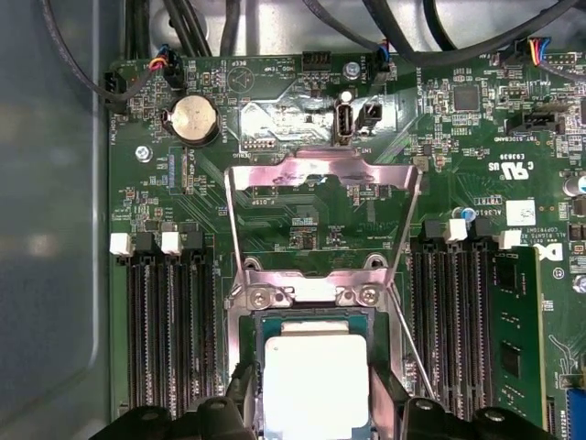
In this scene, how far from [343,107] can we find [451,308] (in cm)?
9.9

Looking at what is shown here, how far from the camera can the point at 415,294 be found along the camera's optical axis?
0.161 meters

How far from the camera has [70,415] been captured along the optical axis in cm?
13.7

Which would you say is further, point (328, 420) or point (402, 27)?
point (402, 27)

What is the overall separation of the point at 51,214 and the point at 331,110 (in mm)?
121

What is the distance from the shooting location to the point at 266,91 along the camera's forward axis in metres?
0.166

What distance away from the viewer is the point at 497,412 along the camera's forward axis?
97mm

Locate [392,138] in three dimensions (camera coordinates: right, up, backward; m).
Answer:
(0.046, 0.039, -0.165)

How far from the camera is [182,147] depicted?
164 mm

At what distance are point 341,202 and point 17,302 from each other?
0.125 meters

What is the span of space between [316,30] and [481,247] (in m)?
0.130

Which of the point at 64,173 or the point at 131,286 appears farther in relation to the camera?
the point at 131,286

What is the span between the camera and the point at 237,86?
16.6 centimetres

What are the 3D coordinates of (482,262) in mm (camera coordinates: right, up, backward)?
(83, -16, -157)

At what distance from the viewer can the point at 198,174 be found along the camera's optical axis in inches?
6.45

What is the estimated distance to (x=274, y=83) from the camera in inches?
6.52

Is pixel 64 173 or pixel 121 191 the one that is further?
pixel 121 191

